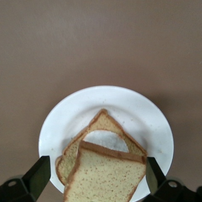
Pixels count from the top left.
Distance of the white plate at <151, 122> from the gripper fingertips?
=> 5.3 inches
